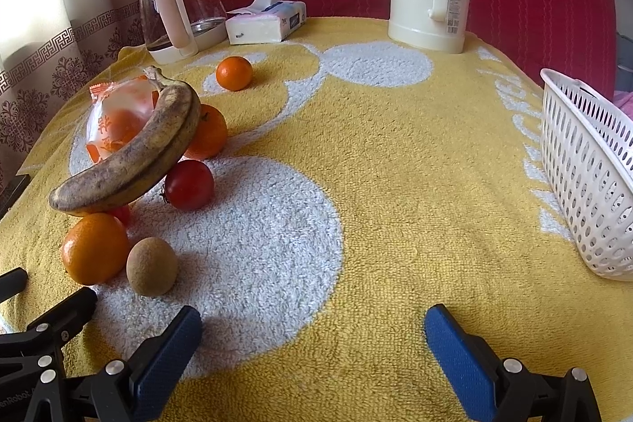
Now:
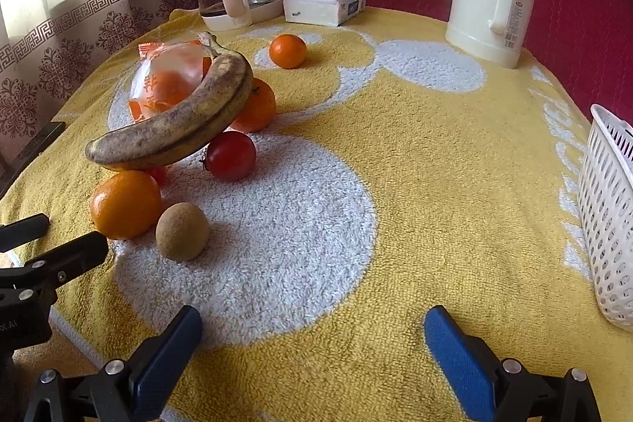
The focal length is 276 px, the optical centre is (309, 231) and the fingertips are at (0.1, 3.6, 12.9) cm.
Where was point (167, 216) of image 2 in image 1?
[134, 253]
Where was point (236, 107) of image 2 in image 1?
[186, 136]
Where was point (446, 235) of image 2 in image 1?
[414, 226]
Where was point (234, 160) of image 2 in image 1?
[193, 189]
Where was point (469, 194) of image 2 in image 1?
[431, 181]
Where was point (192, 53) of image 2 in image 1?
[140, 89]
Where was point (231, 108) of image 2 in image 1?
[181, 137]
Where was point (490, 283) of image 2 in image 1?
[468, 264]
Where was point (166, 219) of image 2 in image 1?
[134, 256]
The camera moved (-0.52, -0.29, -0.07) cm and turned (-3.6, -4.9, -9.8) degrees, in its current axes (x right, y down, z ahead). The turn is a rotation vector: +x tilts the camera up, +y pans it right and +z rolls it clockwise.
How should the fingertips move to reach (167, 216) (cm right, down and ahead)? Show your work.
In image 1: (134, 253)
Lens distortion: too large to triangulate
Depth by eye ≈ 12.0 cm
Right of the camera ≈ -6.8 cm
Down from the camera ≈ -0.7 cm
From the fingertips = (right, down, depth) - fingertips = (-6.8, -0.7, 12.0) - (0.1, 3.6, 12.9) = (-6.9, -4.3, -0.9) cm
Between the fingers? no
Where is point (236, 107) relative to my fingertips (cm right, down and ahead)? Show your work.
In image 1: (186, 136)
Lens distortion: too large to triangulate
Depth by eye ≈ 14.1 cm
Right of the camera ≈ -4.2 cm
Down from the camera ≈ -7.0 cm
From the fingertips = (right, down, depth) - fingertips = (-4.2, -7.0, 14.1) - (0.1, 3.6, 12.9) = (-4.3, -10.6, 1.2) cm
Between the fingers? no
